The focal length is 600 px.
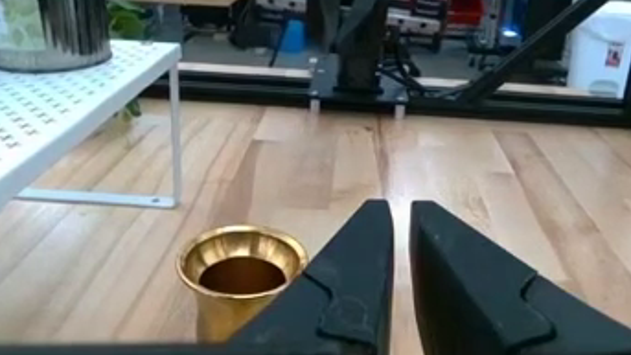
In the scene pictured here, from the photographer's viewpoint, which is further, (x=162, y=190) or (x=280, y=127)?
(x=280, y=127)

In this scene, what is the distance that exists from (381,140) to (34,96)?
408mm

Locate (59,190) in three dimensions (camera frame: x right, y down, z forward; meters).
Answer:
(-0.221, 0.010, 0.531)

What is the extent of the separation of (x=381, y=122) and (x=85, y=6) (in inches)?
16.75

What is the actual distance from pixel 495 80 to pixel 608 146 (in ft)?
0.51

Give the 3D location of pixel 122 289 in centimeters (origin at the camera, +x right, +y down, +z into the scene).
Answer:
(-12.6, 7.3, 40.6)

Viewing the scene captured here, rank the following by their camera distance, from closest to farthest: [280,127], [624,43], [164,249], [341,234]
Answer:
[341,234] → [164,249] → [280,127] → [624,43]

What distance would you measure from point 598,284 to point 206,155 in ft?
1.24

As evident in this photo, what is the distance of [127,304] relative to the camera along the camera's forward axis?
15.43 inches

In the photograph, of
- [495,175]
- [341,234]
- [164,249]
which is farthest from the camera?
[495,175]

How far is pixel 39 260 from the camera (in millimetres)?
435

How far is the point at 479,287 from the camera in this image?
0.07 metres

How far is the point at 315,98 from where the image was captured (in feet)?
2.45

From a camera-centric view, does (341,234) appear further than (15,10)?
No

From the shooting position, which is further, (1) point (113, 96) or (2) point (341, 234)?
(1) point (113, 96)

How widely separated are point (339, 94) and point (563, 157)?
0.28 meters

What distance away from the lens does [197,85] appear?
0.77m

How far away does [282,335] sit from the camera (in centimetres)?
6.3

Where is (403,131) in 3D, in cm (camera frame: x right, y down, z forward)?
(10.5, -5.5, 69.6)

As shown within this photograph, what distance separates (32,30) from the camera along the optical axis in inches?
14.28

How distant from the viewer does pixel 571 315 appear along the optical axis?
2.52 inches

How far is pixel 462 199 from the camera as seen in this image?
545 millimetres

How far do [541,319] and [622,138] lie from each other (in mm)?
736
